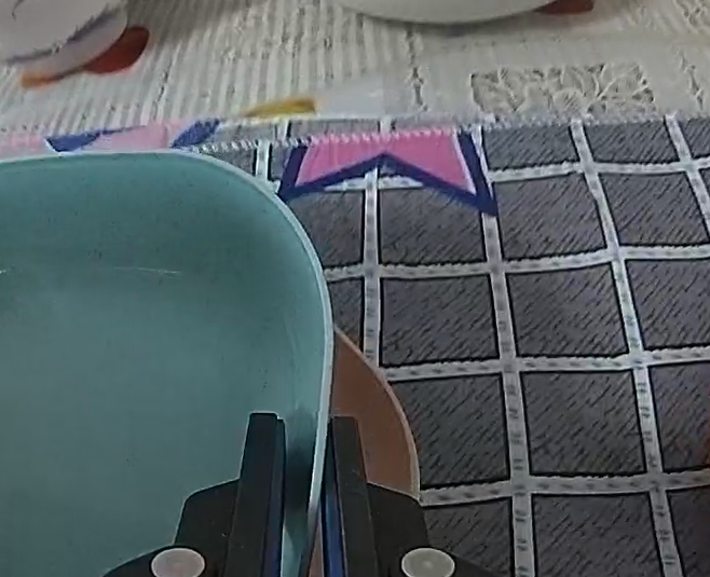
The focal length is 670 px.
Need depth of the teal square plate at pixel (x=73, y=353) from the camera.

The teal square plate at pixel (x=73, y=353) has a depth from the camera of 6.0 in.

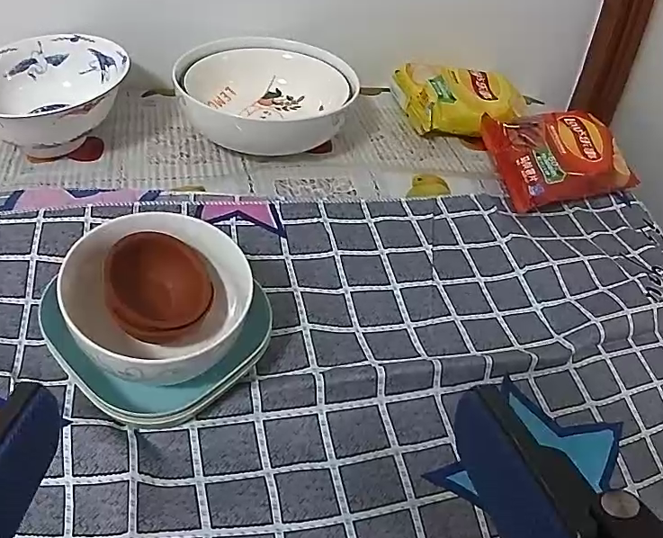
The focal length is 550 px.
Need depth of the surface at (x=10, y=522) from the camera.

The surface at (x=10, y=522) has a depth from the camera of 3.1 in.

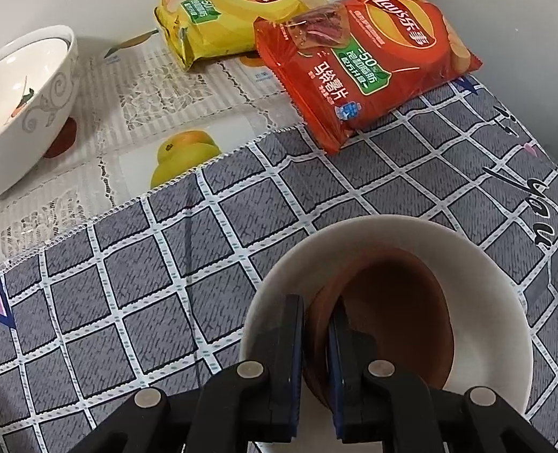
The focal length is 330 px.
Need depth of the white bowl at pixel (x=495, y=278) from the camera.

The white bowl at pixel (x=495, y=278) has a depth from the camera of 4.9 in.

